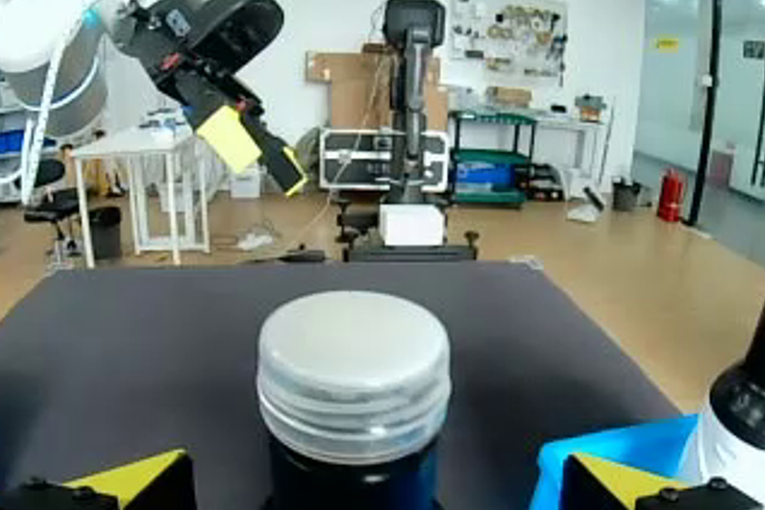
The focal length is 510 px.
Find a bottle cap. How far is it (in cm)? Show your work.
Position in the image: (350, 359)
Opposite edges: (258, 377), (448, 377)
Span in the image = 448 - 258 = 190 px
Physical span ≈ 3.7 cm
Distance from the camera = focal length · physical span / span in the image = 510 · 3.7 / 190 = 9.9 cm
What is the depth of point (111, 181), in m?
3.739
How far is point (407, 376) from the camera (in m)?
0.092
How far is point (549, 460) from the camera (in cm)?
24.4
